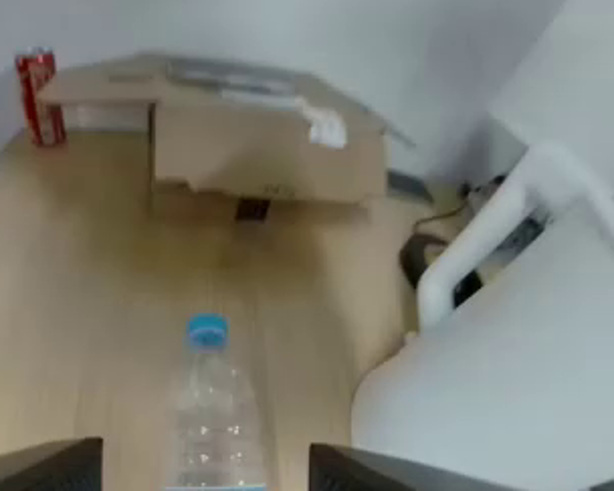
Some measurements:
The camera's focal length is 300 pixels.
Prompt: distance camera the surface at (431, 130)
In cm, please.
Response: 71.3 centimetres

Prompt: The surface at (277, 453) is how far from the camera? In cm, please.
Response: 22.1 centimetres

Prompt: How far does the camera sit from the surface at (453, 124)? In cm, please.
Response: 71.9 centimetres

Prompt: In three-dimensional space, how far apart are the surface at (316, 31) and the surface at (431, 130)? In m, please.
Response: 0.340 metres

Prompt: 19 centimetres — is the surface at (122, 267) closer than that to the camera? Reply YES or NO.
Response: NO

